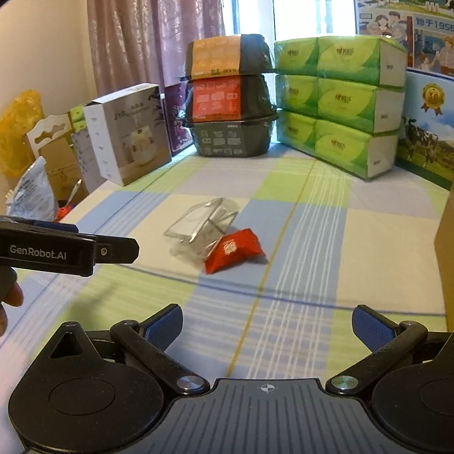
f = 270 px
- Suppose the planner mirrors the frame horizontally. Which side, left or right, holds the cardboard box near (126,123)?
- right
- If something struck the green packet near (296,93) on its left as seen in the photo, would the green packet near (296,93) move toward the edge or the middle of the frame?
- the edge
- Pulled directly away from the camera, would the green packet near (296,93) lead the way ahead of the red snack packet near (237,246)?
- yes
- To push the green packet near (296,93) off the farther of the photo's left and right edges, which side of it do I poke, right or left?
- right
